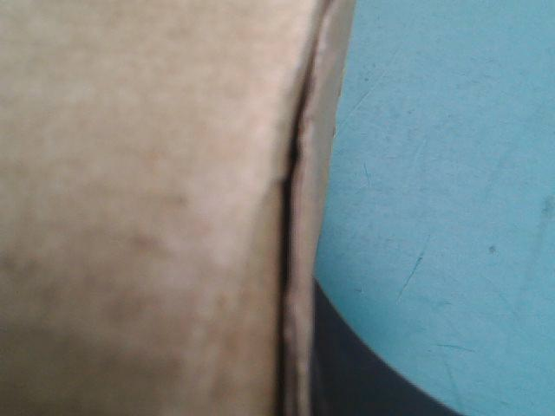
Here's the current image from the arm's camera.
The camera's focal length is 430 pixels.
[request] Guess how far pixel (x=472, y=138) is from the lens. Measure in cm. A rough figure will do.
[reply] 24 cm.
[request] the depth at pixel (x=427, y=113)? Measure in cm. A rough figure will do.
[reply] 24 cm.
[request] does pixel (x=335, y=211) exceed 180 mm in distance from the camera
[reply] Yes.
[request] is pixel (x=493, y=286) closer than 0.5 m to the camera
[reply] Yes.
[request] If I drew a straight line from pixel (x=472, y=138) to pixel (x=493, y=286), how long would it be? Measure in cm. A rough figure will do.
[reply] 8 cm.
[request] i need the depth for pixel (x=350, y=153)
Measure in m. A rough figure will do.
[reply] 0.24 m.
